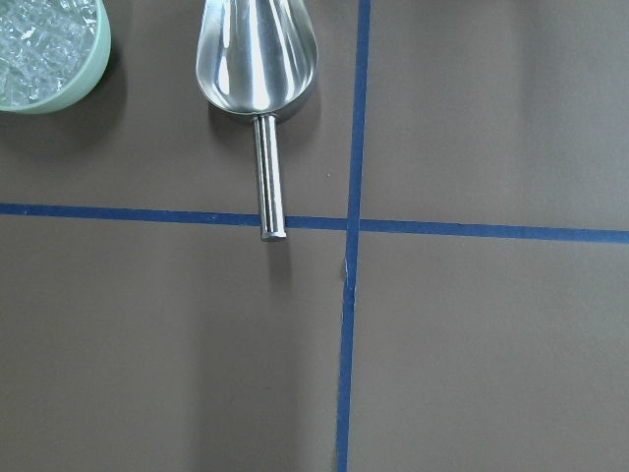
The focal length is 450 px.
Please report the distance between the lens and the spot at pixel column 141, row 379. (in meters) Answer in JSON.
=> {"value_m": 0.382}
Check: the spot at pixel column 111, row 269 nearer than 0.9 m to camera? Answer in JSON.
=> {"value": true}
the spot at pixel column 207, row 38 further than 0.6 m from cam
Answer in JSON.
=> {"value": false}
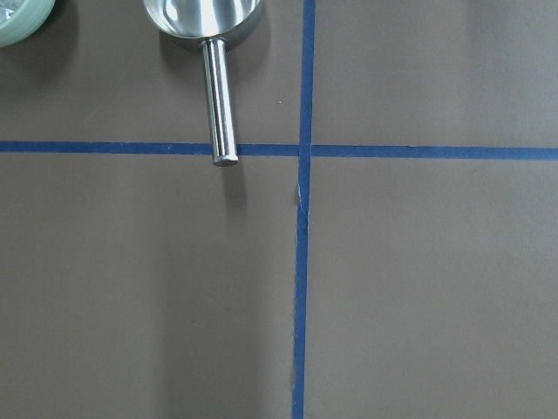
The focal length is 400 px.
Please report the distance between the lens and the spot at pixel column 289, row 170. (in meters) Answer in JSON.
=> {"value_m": 0.345}
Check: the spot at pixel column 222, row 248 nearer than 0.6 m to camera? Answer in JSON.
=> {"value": true}
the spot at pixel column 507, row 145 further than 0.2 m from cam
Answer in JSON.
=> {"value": true}
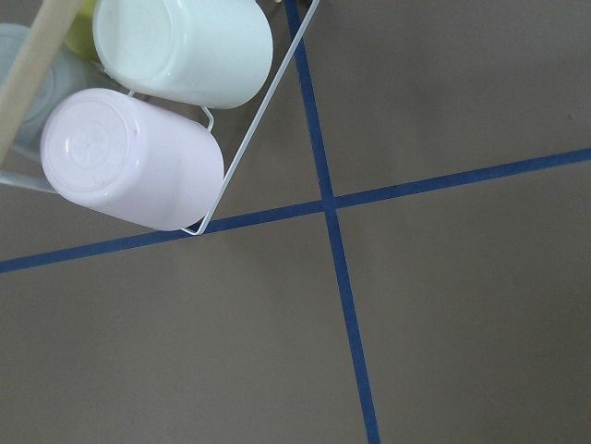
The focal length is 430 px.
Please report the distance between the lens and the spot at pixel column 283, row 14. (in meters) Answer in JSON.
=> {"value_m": 0.366}
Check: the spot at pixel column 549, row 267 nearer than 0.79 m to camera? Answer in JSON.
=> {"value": true}
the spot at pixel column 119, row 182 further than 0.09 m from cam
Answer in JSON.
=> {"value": true}
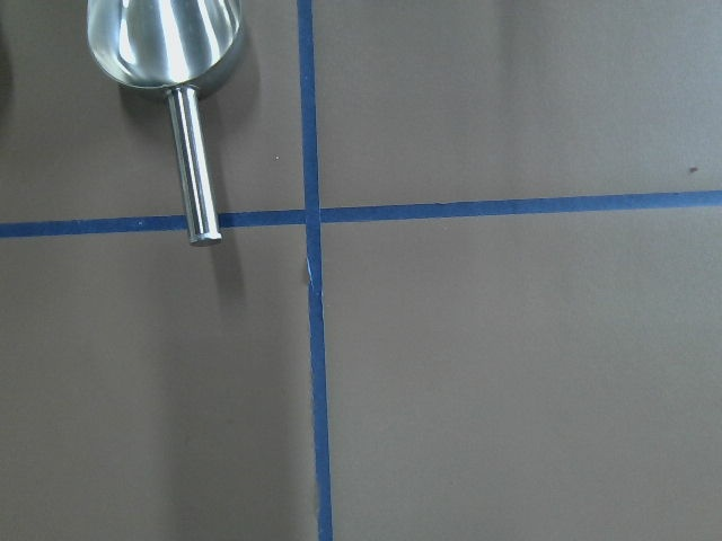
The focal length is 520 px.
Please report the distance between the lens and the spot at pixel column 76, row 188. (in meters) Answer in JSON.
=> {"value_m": 0.359}
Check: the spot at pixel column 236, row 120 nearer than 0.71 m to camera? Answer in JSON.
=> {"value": true}
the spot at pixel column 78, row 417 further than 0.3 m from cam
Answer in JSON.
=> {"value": true}
